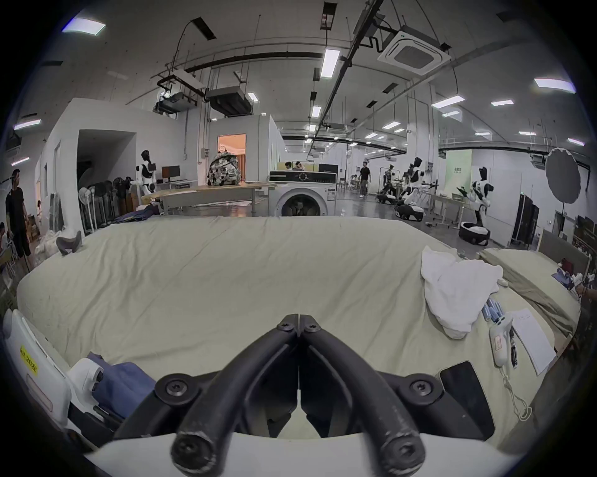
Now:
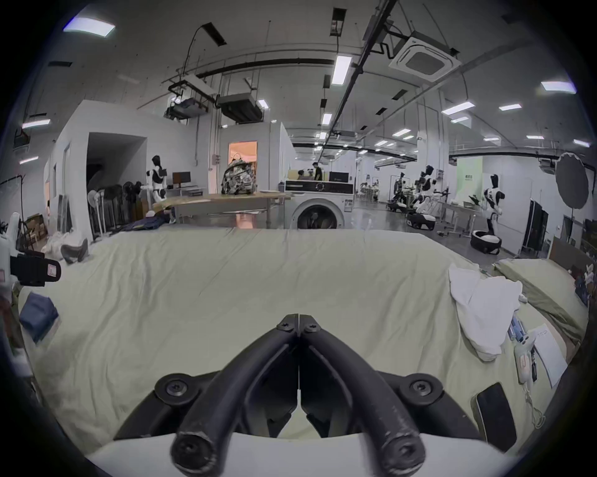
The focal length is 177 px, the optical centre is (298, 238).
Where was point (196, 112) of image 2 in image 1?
[185, 106]
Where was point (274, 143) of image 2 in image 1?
[263, 136]
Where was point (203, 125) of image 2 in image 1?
[192, 119]
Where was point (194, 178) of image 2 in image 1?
[183, 172]
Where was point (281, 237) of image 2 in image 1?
[261, 223]
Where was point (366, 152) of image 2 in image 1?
[356, 144]
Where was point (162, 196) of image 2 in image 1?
[152, 190]
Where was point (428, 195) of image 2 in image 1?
[416, 186]
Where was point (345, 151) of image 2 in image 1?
[336, 144]
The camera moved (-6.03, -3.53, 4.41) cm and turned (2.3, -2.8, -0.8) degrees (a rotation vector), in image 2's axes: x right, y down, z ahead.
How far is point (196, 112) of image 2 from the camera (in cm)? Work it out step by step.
Same point in image 1: (185, 106)
Lens distortion: too large to triangulate
Estimated depth ≈ 426.7 cm
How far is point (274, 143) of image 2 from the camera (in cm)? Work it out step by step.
Same point in image 1: (263, 136)
Lens distortion: too large to triangulate
Estimated depth ≈ 577.4 cm
